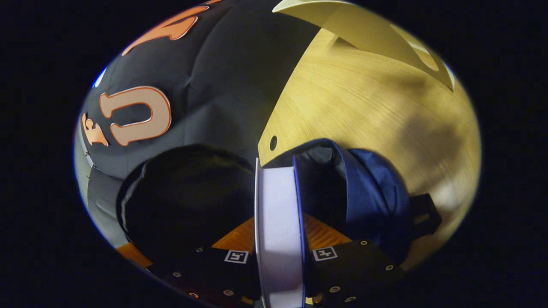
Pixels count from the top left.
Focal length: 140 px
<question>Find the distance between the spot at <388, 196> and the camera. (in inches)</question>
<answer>Approx. 4.0 in</answer>
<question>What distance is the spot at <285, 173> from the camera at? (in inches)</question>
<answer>Approx. 5.2 in</answer>
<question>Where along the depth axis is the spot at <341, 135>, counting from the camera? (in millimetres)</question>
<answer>Approx. 222 mm</answer>
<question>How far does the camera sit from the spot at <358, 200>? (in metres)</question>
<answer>Approx. 0.118 m</answer>
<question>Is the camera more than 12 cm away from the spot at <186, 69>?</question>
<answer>Yes</answer>
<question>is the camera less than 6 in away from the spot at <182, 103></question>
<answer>No</answer>
